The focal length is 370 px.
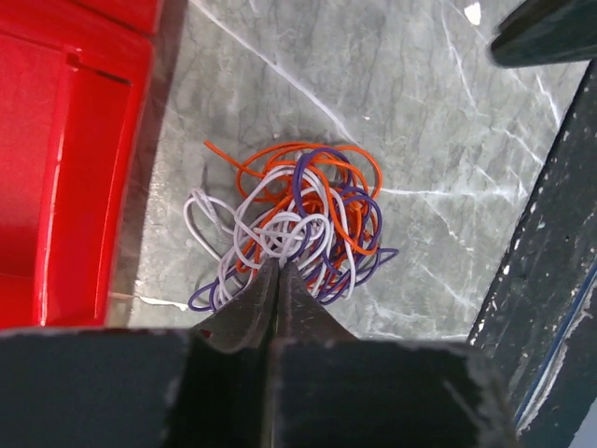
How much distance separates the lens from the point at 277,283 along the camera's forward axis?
0.117 metres

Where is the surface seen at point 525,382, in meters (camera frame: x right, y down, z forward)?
(0.153, 0.104, 0.242)

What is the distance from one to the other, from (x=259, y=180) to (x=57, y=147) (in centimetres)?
8.2

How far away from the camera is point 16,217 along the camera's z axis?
0.155 meters

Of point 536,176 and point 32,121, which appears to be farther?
point 536,176

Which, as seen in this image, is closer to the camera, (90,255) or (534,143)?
(90,255)

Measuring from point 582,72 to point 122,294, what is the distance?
0.850ft

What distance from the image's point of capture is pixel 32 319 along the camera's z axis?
128 millimetres

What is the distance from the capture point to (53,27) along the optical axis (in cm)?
9.7

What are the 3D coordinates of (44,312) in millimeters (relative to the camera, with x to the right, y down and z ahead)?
(-88, 30, 125)

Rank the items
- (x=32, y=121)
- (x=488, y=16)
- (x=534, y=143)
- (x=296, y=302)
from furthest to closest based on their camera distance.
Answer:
(x=534, y=143), (x=488, y=16), (x=32, y=121), (x=296, y=302)

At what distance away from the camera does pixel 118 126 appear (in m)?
0.123

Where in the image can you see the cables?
[298, 223]

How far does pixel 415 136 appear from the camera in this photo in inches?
7.12

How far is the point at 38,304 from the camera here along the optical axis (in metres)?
0.125

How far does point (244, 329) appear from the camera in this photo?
81 millimetres

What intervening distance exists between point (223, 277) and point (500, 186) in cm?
15.6

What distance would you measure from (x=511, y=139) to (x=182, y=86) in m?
0.167
